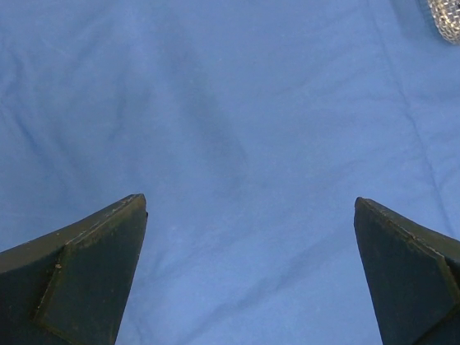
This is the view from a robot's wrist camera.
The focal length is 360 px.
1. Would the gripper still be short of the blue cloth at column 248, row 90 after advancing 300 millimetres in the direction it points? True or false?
false
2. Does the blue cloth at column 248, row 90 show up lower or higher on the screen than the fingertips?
higher
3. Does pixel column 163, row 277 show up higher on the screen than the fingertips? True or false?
false
